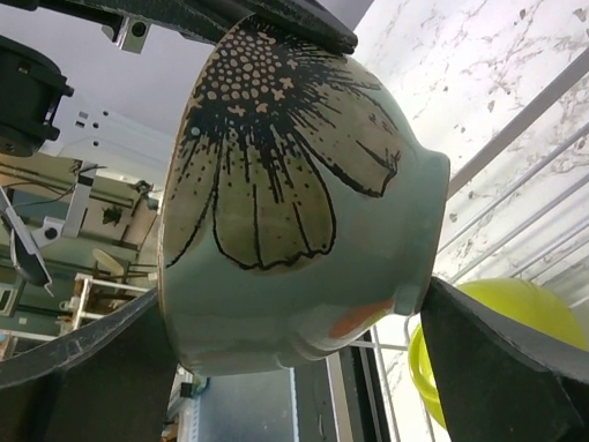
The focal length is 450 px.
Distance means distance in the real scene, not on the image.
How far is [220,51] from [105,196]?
236.97 inches

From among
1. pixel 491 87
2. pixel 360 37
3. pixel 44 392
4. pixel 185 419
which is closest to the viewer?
pixel 44 392

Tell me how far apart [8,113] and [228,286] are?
1.356 ft

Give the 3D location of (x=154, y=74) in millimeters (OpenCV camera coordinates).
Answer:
(-245, -257, 798)

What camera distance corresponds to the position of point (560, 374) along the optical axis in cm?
7.0

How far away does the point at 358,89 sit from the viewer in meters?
0.12

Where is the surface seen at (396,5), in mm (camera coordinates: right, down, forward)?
(136, -287, 596)

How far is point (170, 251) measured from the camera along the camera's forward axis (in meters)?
0.10

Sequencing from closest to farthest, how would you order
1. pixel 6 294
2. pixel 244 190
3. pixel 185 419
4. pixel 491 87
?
pixel 244 190
pixel 491 87
pixel 185 419
pixel 6 294

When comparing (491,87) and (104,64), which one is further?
(104,64)

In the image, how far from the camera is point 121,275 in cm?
528.6

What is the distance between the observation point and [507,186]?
355 mm

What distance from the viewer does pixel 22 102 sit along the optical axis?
1.394ft

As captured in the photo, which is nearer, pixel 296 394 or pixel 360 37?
pixel 296 394

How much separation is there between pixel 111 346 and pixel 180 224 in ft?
0.10

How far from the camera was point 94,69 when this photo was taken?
0.76 meters

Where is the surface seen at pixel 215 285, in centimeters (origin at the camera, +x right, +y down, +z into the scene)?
(-1.8, 1.5, 10.4)

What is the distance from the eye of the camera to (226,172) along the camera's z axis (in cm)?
10.1

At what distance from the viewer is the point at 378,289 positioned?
0.12m

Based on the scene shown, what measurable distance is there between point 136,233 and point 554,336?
5842mm

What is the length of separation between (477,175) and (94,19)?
319 millimetres

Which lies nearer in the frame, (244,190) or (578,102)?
(244,190)

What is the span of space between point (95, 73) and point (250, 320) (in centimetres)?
78.3
